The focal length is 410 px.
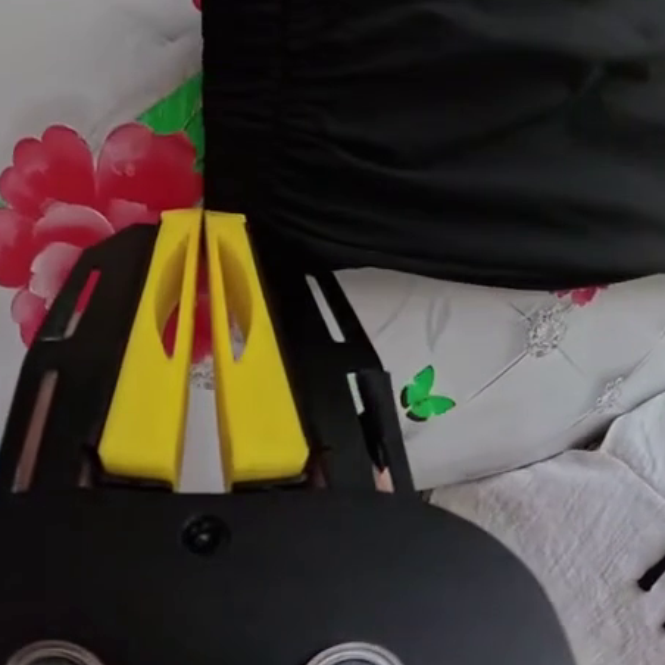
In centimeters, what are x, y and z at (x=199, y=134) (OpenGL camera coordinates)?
(-5.3, 8.0, -14.9)

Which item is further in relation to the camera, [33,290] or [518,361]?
[518,361]

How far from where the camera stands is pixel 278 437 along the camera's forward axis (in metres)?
0.07

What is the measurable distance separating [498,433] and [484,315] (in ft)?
0.32

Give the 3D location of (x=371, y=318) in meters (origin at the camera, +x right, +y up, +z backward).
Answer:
(0.020, 0.007, -0.214)

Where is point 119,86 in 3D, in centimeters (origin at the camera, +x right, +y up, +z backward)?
(-8.4, 9.8, -13.1)

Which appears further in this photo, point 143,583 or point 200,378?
point 200,378

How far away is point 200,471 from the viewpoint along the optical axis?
0.24 m

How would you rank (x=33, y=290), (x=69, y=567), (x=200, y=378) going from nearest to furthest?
(x=69, y=567) → (x=33, y=290) → (x=200, y=378)

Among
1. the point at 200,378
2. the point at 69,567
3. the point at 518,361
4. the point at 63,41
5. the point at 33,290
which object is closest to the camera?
the point at 69,567

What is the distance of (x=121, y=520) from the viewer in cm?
5.1

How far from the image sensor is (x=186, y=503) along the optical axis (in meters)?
0.06

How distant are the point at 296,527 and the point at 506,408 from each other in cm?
24.4

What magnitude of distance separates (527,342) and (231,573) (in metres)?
0.23

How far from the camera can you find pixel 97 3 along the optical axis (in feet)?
0.36

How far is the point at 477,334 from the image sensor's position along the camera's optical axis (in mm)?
234

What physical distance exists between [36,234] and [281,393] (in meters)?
0.15

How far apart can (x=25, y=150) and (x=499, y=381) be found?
0.29 metres

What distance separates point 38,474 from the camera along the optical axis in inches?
2.19

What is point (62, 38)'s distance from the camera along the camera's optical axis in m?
0.11

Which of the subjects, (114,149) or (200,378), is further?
(200,378)

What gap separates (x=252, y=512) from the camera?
0.06 m

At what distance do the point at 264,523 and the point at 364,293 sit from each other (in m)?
0.16
